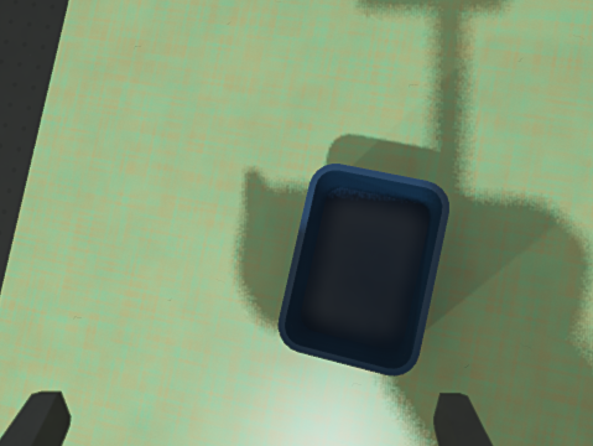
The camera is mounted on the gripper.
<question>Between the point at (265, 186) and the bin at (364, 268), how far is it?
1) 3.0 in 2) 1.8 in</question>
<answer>1</answer>
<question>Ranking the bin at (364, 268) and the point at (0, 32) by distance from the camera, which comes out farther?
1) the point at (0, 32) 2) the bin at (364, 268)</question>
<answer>1</answer>
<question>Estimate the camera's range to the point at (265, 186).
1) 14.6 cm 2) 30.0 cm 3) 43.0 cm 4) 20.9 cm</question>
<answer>2</answer>
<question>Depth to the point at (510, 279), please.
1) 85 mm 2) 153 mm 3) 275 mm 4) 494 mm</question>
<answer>3</answer>
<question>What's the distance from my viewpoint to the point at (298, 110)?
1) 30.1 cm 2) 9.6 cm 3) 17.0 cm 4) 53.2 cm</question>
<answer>1</answer>
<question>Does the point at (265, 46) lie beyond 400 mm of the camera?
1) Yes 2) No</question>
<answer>2</answer>
